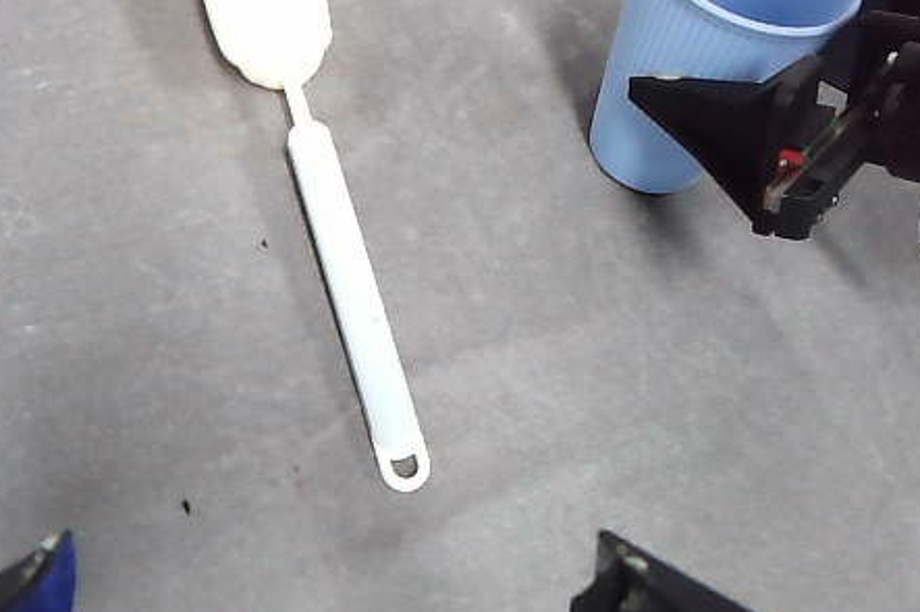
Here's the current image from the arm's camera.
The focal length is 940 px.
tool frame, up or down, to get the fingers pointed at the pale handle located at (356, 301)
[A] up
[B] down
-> B
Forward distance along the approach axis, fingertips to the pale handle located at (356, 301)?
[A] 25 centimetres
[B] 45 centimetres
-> A
